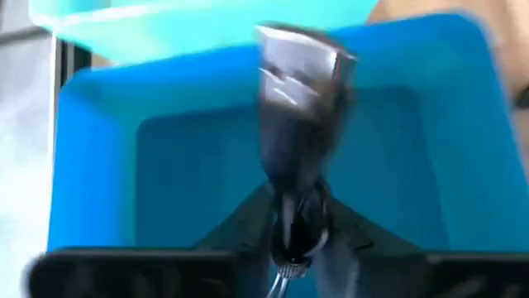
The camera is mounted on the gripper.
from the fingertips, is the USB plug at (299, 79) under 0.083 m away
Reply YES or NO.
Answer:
YES
